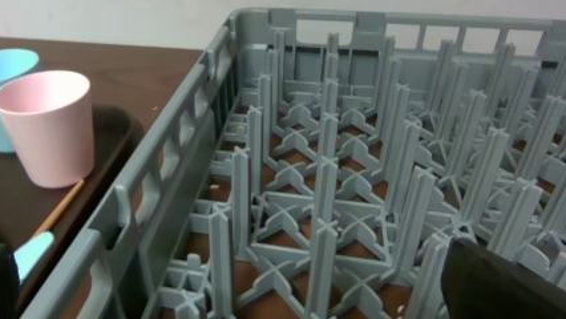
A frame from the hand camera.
With a gradient filter shading the upper part of the frame, which of the light blue cup near [4, 64] or the pink cup near [63, 162] receives heavier shading?
The light blue cup
Which side of the image, left or right, is nearer to the light blue cup near [4, 64]?
Left
Which vertical line of a 3x3 composition grid lies farther from the pink cup near [63, 162]: left or right?
Right
